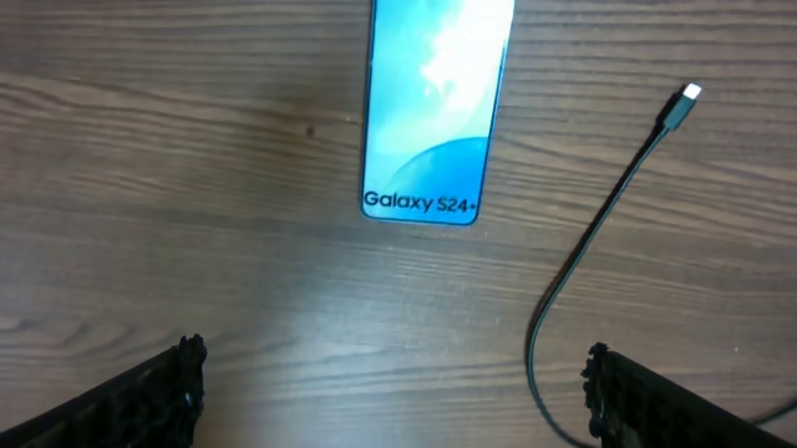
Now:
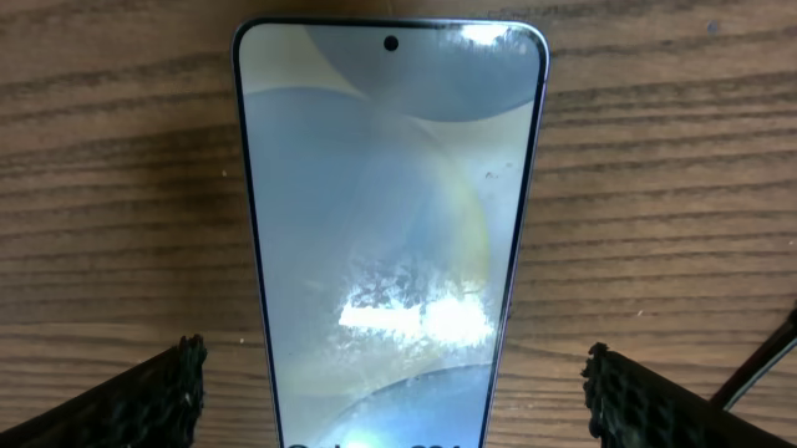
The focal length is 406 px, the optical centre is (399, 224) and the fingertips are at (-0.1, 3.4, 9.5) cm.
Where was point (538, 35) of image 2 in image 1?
out of view
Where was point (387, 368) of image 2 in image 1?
[432, 134]
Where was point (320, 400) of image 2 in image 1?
[391, 157]
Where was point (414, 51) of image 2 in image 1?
out of view
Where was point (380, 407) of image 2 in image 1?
[423, 164]
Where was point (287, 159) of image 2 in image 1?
out of view
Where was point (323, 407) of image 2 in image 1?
[391, 163]
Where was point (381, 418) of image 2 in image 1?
[423, 173]
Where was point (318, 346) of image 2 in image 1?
[395, 118]
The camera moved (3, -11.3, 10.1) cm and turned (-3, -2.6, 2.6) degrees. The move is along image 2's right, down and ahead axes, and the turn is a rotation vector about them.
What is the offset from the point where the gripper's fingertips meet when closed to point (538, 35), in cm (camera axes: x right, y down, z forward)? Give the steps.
Same point in image 1: out of view, so can't triangulate
Estimated depth ≈ 9.3 cm
Right of the camera = (x − centre x) × depth / focal length = (538 − 399) × 9.3 / 406 = 3.2 cm
Down from the camera = (y − centre y) × depth / focal length = (35 − 224) × 9.3 / 406 = -4.3 cm
Offset = (right, down, depth) − fingertips = (3.2, -4.3, 9.3) − (-0.1, 3.4, 9.5) = (3.3, -7.7, -0.2) cm
Would the fingertips close on that exact spot? no
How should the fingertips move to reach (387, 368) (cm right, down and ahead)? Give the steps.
Same point in image 1: (432, 134)
Lens distortion: small
With the camera's turn undone = (432, 134) rotated by (3, 2.6, -2.6) degrees = (446, 109)
Shift in y = 109 − 368 = -259 px
Pixels from centre = 109 − 224 = -115 px
Depth = (focal length × move down − pixels from centre × move ahead) / shift = (406 × (-11.3) − (-115) × 10.1) / (-259) = (-4587.8 − (-1161.5)) / (-259) = -3426.3 / (-259) = 13.2 cm
Right of the camera = (x − centre x) × depth / focal length = (387 − 399) × 13.2 / 406 = -0.4 cm
Down from the camera = (y − centre y) × depth / focal length = (368 − 224) × 13.2 / 406 = 4.7 cm
Offset = (right, down, depth) − fingertips = (-0.4, 4.7, 13.2) − (-0.1, 3.4, 9.5) = (-0.3, 1.3, 3.7) cm
Would the fingertips close on that exact spot? no
